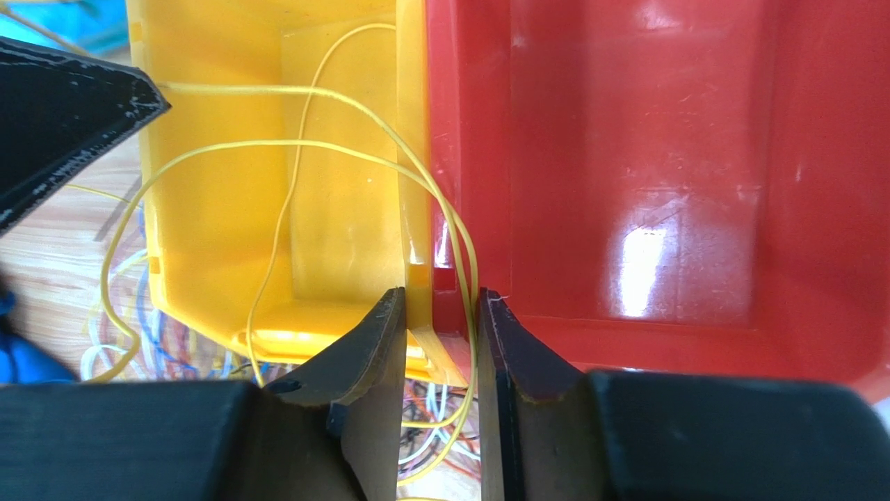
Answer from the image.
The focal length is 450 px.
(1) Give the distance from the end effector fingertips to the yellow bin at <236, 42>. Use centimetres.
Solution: 16 cm
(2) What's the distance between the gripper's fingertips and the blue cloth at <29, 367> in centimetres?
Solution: 44 cm
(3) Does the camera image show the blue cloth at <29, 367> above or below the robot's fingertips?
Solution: below
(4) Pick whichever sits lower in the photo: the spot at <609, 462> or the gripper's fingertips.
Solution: the spot at <609, 462>
